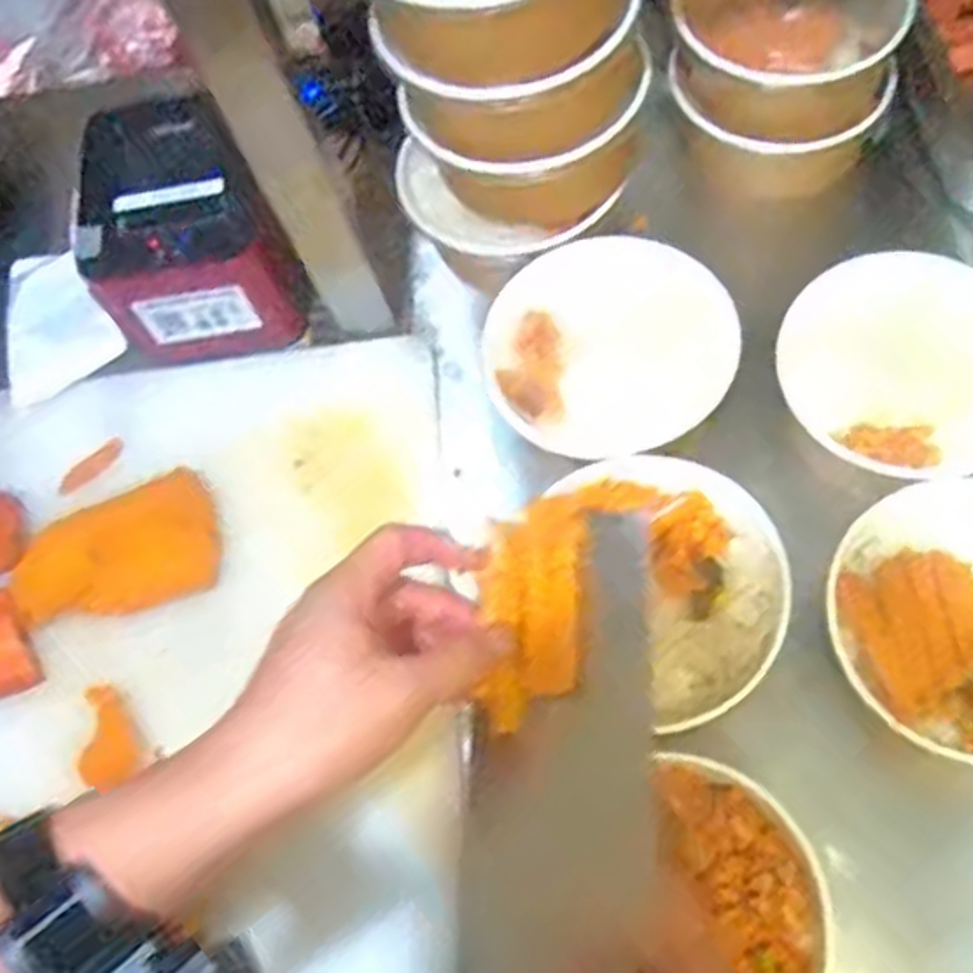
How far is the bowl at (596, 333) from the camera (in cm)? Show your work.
Edges: (481, 347), (742, 347)
Actual span: about 17.0 cm
Span in the image = 742 - 481 = 261 px
Focal length: about 990 px
Distance = focal length * actual span / span in the image = 990 * 17.0 / 261 = 64.5 cm
